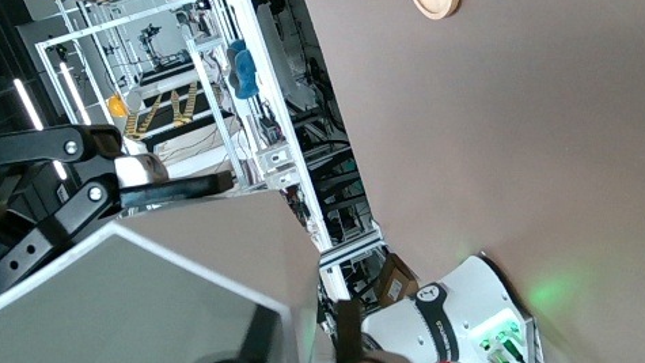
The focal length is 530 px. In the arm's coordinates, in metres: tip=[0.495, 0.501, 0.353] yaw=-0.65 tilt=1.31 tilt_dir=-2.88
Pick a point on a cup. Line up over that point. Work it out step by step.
Cup: pixel (106, 325)
Where the gripper would land: (306, 328)
Gap right in the picture ≈ -0.029 m
Gap up in the picture ≈ -0.005 m
Picture right, in the arm's axes = (cos(yaw), sin(yaw)) = (cos(-0.65), sin(-0.65)) = (0.796, -0.605)
Picture up, in the arm's axes = (-sin(yaw), cos(yaw)) = (0.605, 0.796)
Move = gap right × picture right + gap up × picture up = -0.029 × (0.796, -0.605) + (-0.005) × (0.605, 0.796) = (-0.026, 0.014) m
Goal = tip + move = (0.495, 0.501) + (-0.026, 0.014) = (0.469, 0.515) m
Length of the move = √((-0.026)² + 0.014²) = 0.030 m
Lined up before moving (within 0.02 m)? 0.030 ≥ 0.02, so no
